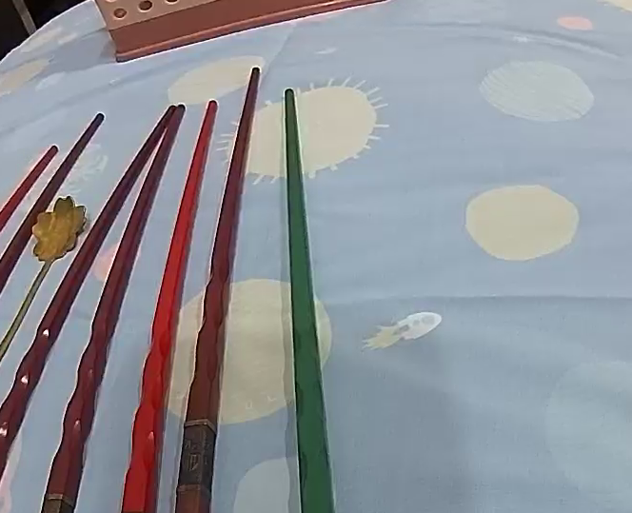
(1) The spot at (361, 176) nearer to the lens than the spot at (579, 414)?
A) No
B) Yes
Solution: A) No
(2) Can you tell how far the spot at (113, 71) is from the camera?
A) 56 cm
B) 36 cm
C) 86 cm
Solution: B) 36 cm
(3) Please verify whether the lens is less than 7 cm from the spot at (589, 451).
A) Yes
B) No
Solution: B) No
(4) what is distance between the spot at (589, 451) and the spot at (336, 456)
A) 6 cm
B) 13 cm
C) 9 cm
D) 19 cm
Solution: A) 6 cm
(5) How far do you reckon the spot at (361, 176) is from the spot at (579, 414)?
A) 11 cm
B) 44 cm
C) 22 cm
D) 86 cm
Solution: A) 11 cm
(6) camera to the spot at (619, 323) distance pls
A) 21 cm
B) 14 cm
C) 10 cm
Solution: B) 14 cm
